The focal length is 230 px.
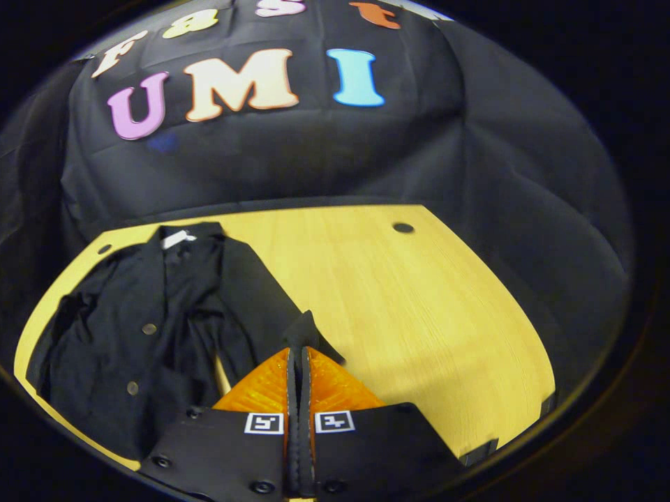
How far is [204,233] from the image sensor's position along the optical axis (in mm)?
433

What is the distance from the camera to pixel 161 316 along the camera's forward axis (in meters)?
0.237

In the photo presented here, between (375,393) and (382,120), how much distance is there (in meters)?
0.805

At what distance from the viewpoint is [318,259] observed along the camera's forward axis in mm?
398

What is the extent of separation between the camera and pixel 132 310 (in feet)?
0.774

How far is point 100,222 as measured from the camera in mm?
573

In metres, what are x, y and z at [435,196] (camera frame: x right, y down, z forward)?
(0.409, -0.249, 0.841)

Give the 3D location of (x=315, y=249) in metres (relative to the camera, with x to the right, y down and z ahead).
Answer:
(-0.036, -0.005, 0.427)

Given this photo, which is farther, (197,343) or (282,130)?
(282,130)

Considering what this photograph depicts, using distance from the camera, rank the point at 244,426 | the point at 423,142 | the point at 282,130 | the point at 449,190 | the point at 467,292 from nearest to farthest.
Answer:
the point at 244,426 < the point at 467,292 < the point at 282,130 < the point at 423,142 < the point at 449,190

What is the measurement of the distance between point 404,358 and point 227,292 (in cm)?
25.5

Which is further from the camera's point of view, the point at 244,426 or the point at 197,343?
the point at 197,343

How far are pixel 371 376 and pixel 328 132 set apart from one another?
727 mm

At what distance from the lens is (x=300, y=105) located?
579mm

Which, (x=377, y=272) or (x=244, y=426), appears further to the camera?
(x=377, y=272)

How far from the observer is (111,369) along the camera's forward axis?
0.460 ft

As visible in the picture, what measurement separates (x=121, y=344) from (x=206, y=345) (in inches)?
5.46

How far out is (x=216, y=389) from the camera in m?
0.171

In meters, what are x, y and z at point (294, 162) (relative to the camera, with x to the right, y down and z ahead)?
(-0.116, -0.330, 0.690)

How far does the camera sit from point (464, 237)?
868mm

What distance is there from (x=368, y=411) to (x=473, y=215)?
37.15 inches

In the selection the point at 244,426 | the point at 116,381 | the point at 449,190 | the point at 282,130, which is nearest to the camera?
the point at 244,426

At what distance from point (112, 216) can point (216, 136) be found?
0.571 meters
